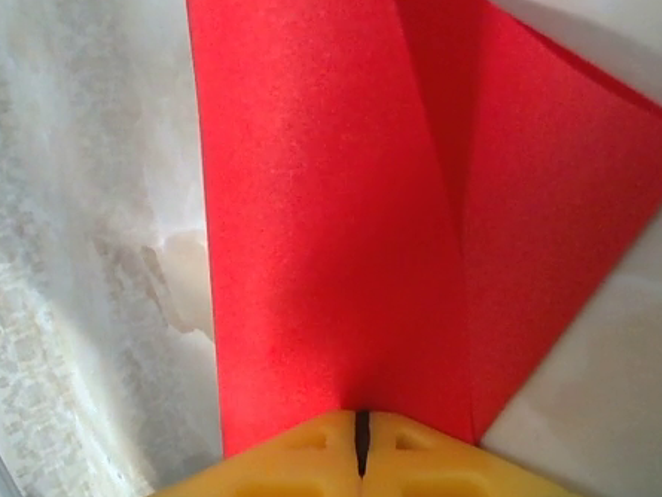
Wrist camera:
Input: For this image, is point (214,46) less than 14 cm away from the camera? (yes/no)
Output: yes
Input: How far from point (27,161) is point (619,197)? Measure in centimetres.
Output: 21.5 cm
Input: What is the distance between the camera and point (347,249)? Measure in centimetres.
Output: 8.4 cm
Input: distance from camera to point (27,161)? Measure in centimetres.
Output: 21.7 cm
